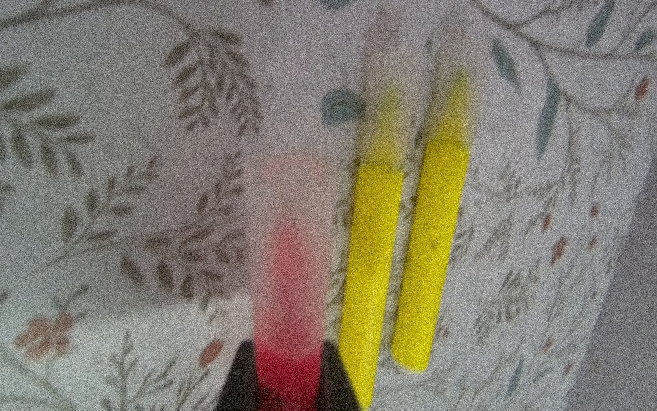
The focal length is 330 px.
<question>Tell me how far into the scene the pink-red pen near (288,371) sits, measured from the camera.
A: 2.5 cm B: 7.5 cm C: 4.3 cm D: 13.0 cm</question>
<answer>B</answer>
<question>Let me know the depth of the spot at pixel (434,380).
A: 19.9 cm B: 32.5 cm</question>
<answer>A</answer>
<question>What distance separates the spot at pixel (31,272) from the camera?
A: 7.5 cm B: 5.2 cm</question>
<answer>A</answer>
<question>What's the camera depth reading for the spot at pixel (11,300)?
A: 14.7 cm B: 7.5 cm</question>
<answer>B</answer>
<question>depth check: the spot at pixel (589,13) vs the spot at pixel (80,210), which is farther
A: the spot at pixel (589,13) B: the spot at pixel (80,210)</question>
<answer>A</answer>
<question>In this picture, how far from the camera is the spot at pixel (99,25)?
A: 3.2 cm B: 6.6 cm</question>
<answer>B</answer>
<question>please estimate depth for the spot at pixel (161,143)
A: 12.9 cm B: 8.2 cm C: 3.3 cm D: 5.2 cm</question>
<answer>B</answer>
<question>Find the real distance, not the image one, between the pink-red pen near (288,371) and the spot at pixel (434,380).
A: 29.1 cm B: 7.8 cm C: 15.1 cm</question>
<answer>C</answer>
